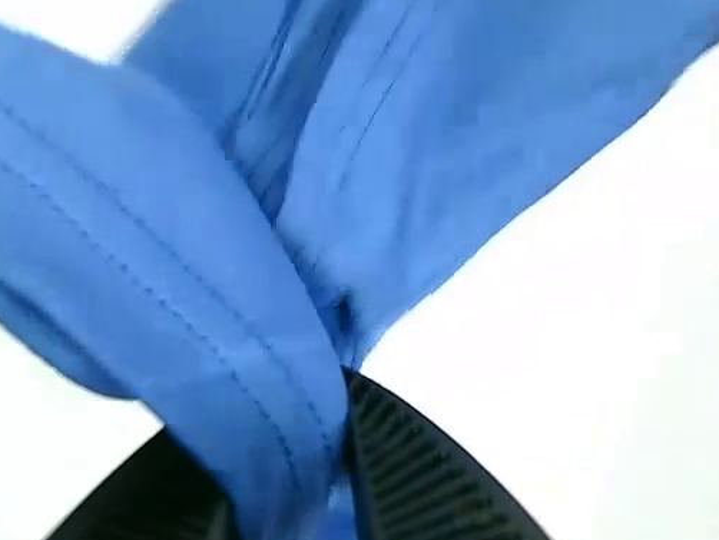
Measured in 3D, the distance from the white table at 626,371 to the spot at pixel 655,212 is six centimetres.
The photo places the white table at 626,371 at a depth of twenty-three centimetres.
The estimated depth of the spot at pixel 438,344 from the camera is twenty-three centimetres.
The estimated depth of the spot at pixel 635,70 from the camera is eighteen centimetres.
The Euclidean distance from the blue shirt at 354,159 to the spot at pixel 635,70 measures eight centimetres.
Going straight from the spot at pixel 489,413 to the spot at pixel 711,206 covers ten centimetres.
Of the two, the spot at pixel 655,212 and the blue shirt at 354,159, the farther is the spot at pixel 655,212.
